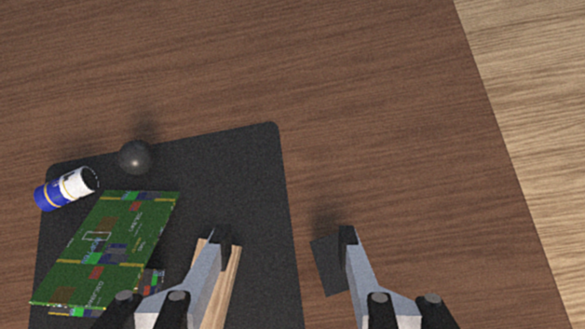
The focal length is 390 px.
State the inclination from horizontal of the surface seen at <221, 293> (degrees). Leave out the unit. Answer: 0
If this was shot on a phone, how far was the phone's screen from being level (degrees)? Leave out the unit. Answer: 19
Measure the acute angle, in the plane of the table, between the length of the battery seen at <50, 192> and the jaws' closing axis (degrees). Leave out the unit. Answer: 23
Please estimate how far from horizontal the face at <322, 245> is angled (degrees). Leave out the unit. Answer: 0
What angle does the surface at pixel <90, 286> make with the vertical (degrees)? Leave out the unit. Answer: 60
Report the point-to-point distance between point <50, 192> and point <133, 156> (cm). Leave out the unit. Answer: 11.1
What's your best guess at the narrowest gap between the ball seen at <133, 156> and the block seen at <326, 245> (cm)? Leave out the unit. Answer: 21.0
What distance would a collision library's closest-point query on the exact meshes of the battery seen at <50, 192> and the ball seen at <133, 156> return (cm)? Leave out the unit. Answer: 4.4
